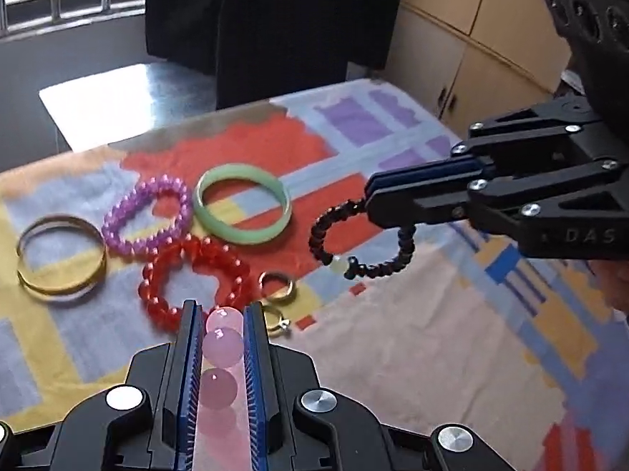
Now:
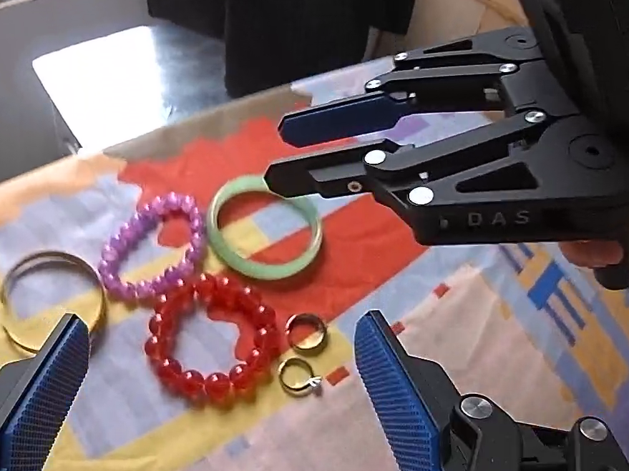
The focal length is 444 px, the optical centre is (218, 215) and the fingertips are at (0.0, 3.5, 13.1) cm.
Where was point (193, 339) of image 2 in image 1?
[180, 288]
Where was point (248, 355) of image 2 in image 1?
[226, 301]
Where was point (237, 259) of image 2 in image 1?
[218, 226]
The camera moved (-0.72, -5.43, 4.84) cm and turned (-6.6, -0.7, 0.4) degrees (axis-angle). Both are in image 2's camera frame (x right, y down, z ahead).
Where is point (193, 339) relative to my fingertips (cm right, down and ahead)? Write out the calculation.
Match in image 1: (180, 288)
Lens distortion: small
With the camera's turn undone = (180, 288) rotated by (6.6, 0.7, -0.4) degrees = (186, 236)
Parallax in y = 236 - 339 = -103 px
Pixels from centre = 236 - 215 = 21 px
Depth = (focal length × move down - pixels from centre × move ahead) / parallax = (444 × (-5.43) - 21 × 4.84) / (-103) = (-2410.92 - 101.64) / (-103) = -2512.56 / (-103) = 24.4 cm
Right of the camera ≈ -1.4 cm
Down from the camera ≈ 7.0 cm
From the fingertips = (right, down, depth) - fingertips = (-1.4, 7.0, 24.4) - (0.0, 3.5, 13.1) = (-1.4, 3.5, 11.3) cm
Between the fingers? no
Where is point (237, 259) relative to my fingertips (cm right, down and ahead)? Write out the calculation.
Match in image 1: (218, 226)
Lens distortion: small
With the camera's turn undone = (218, 226) rotated by (6.6, 0.7, -0.4) degrees = (223, 175)
Parallax in y = 175 - 259 = -84 px
Pixels from centre = 175 - 215 = -40 px
Depth = (focal length × move down - pixels from centre × move ahead) / parallax = (444 × (-5.43) - (-40) × 4.84) / (-84) = (-2410.92 - (-193.6)) / (-84) = -2217.32 / (-84) = 26.4 cm
Right of the camera = (x - centre x) × depth / focal length = (237 - 218) × 26.4 / 444 = 1.1 cm
Down from the camera = (y - centre y) × depth / focal length = (259 - 215) × 26.4 / 444 = 2.6 cm
From the fingertips = (right, down, depth) - fingertips = (1.1, 2.6, 26.4) - (0.0, 3.5, 13.1) = (1.1, -0.9, 13.3) cm
Between the fingers? no
